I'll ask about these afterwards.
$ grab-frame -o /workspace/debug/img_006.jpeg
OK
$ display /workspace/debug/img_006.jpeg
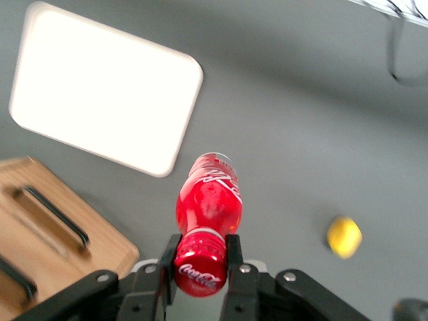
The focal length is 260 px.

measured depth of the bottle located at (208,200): 16.2 cm.
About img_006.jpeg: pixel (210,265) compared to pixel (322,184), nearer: Pixel (210,265).
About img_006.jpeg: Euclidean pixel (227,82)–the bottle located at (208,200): 42.7 cm.
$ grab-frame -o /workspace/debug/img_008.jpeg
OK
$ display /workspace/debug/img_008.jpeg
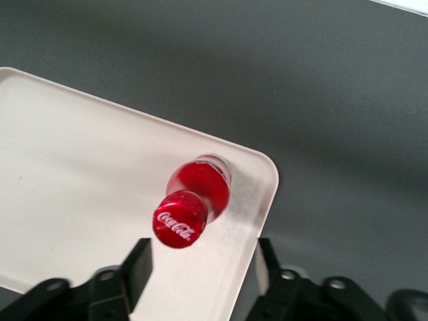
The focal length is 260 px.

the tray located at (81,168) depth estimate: 32.2 cm.
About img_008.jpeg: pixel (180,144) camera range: 31.6 cm.
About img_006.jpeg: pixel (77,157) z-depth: 58.1 cm.
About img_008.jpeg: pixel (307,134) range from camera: 31.3 cm.
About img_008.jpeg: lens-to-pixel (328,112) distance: 31.1 cm.
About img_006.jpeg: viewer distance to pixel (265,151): 56.5 cm.
